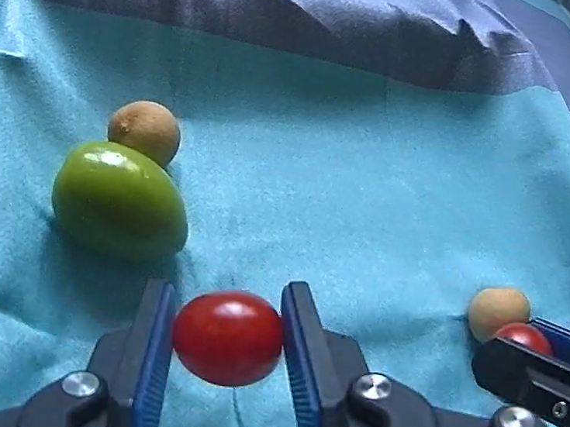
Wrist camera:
### Would a person carrying the red cherry tomato seen at (225, 335) over to the green fruit seen at (113, 199) have to move it toward the right or the left side of the photo?
(A) right
(B) left
B

### From what you can see on screen, is the small tan fruit seen at (143, 126) up or down from the green fruit seen at (113, 199)?
(A) up
(B) down
A

### Relative to the camera, is the small tan fruit seen at (143, 126) closer or farther than the red cherry tomato seen at (225, 335)?
(A) farther
(B) closer
A

### Using the red cherry tomato seen at (225, 335) as the origin, is the green fruit seen at (113, 199) up or down along the image's vertical axis?
(A) up
(B) down
A

